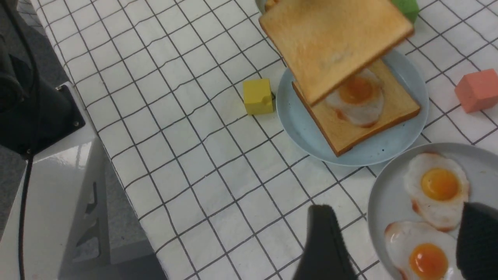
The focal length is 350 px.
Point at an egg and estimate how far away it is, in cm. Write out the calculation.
Location: (436, 182)
Edges: (424, 219), (447, 158)
Size in pixels = sqrt((447 - 424)^2 + (219 - 158)^2) = 65 px
Physical size ≈ 7.9 cm
Distance = focal length * physical size / size in pixels = 350 * 7.9 / 65 = 42.5 cm
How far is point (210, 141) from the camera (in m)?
0.475
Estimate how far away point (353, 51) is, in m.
0.350
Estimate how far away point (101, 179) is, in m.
0.535
